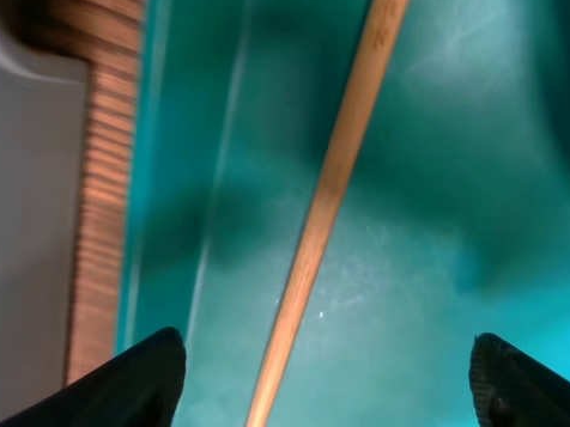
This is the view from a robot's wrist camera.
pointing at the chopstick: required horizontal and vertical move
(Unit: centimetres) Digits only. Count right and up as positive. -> [+0.1, +3.2]
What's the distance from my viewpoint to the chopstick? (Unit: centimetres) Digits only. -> 10.3
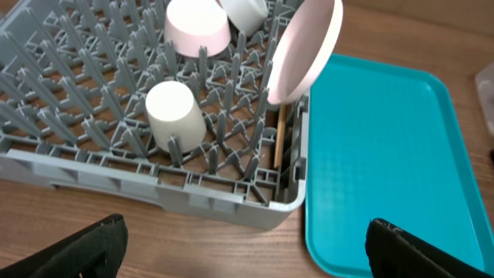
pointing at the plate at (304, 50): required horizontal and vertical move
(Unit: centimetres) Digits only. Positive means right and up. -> [+9.0, +2.4]
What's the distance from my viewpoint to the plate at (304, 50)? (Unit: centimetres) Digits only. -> 39.9
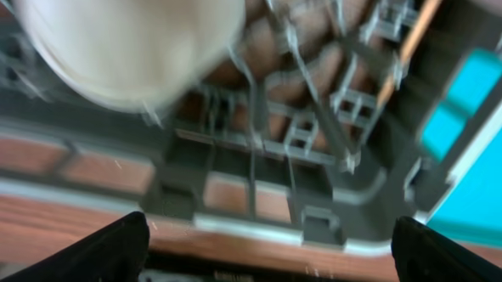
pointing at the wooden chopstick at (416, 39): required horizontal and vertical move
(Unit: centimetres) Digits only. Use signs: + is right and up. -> [+10.0, +4.5]
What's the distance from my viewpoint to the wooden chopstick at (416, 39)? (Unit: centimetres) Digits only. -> 18.8
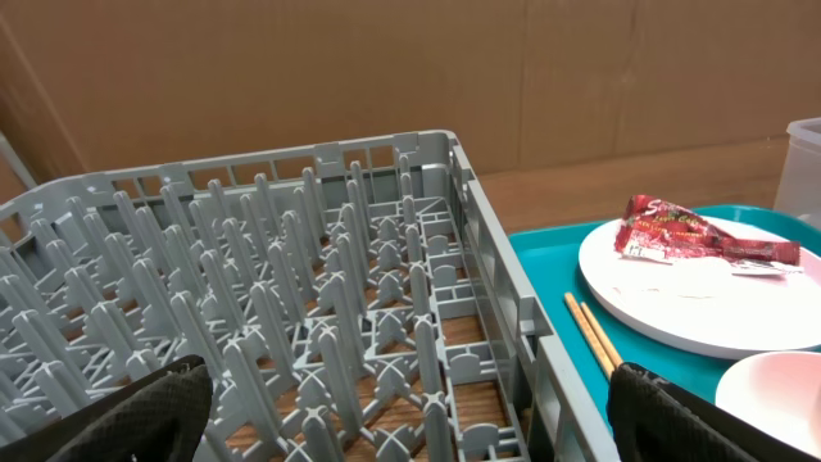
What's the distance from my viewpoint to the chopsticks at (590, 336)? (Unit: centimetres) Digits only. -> 31.2
